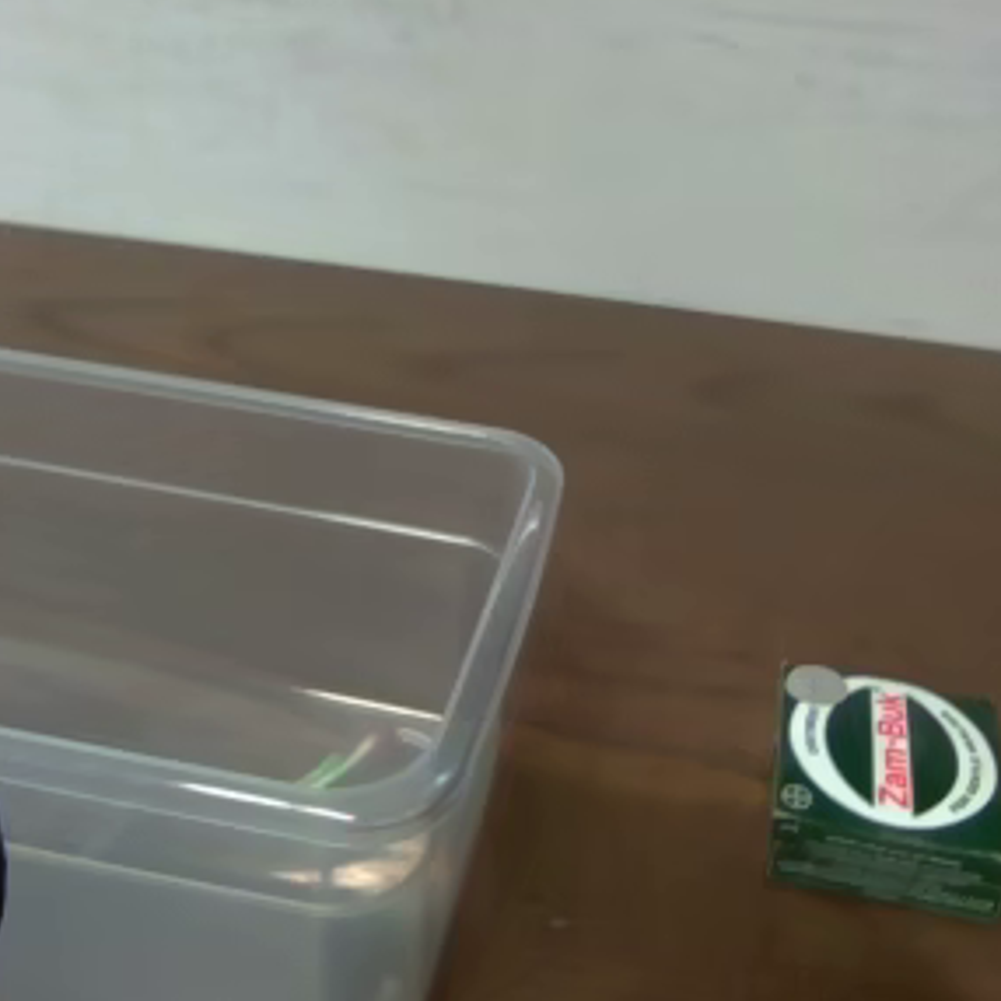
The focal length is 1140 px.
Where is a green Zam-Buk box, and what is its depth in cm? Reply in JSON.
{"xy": [894, 803], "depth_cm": 29.2}
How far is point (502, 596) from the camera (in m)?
0.25
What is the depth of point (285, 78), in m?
0.58
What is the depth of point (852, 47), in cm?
53.3
